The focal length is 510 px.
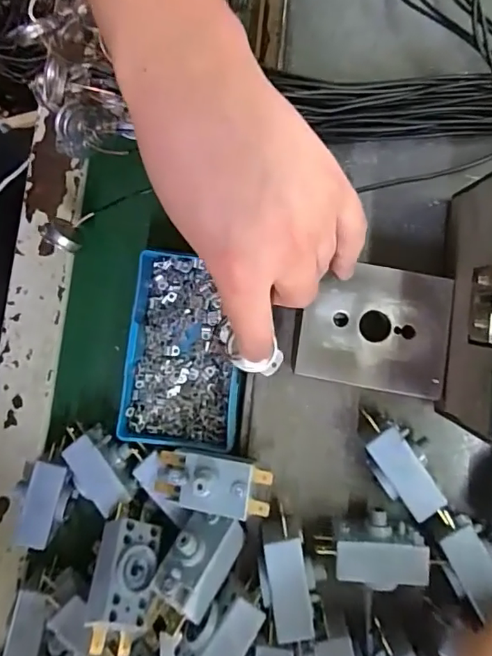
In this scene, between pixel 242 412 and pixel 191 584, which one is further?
pixel 242 412

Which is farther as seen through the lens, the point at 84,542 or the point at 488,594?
the point at 84,542

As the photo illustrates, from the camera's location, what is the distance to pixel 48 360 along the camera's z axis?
345 mm

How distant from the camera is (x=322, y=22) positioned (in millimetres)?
294

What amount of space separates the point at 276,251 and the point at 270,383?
0.424ft

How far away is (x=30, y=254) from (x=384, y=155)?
0.242 metres

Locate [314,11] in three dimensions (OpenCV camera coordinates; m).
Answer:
(0.045, -0.209, 0.295)

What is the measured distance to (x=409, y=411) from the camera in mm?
312

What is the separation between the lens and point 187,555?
0.961ft

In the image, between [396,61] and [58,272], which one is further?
[58,272]

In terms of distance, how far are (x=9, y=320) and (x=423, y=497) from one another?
271 mm

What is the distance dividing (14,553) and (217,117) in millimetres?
304

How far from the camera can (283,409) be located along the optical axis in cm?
31.0

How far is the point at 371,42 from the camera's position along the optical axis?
293mm

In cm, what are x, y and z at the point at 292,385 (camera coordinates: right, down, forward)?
(2.8, 2.8, 31.1)

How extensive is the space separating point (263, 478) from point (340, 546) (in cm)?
5.0

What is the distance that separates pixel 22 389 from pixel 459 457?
0.273 meters

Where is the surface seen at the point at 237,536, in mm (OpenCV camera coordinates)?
(-4, 107, 305)

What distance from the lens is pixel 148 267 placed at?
13.19 inches

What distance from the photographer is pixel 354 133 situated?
0.935 feet

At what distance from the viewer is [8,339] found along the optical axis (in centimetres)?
34.4
